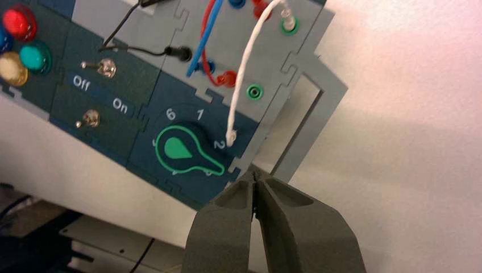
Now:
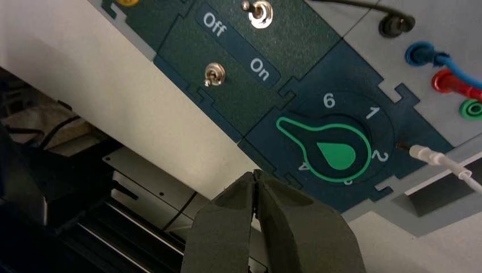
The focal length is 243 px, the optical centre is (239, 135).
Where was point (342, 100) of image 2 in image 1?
[179, 111]
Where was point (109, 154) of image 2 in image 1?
[66, 226]
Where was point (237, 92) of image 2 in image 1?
[111, 127]
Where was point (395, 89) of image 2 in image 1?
[206, 93]
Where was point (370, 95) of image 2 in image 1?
[194, 102]
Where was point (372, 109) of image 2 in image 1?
[199, 112]
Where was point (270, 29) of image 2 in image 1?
[117, 76]
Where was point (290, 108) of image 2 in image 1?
[149, 128]
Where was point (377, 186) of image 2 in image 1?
[229, 169]
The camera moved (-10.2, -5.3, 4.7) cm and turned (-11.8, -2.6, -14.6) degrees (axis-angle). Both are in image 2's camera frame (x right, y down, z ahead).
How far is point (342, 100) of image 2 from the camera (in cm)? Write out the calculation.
Match in image 1: (179, 111)
Lens distortion: small
Without the rotation = (179, 111) rotated by (11.8, 2.6, 14.6) degrees = (203, 46)
Disparity in x = 203 − 342 = -139 px
Pixels from centre = 203 − 239 = -36 px
Depth = (focal length × move right − pixels from centre × move ahead) ÷ disparity = (243 × (-10.2) − (-36) × 4.7) ÷ (-139) = (-2478.6 − (-169.2)) ÷ (-139) = -2309.4 ÷ (-139) = 16.6 cm
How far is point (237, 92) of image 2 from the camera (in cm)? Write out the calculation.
Match in image 1: (111, 127)
Lens distortion: small
Without the rotation = (111, 127) rotated by (11.8, 2.6, 14.6) degrees = (132, 45)
Disparity in x = 132 − 237 = -105 px
Pixels from centre = 132 − 239 = -107 px
Depth = (focal length × move right − pixels from centre × move ahead) ÷ disparity = (243 × (-10.2) − (-107) × 4.7) ÷ (-105) = (-2478.6 − (-502.9)) ÷ (-105) = -1975.7 ÷ (-105) = 18.8 cm
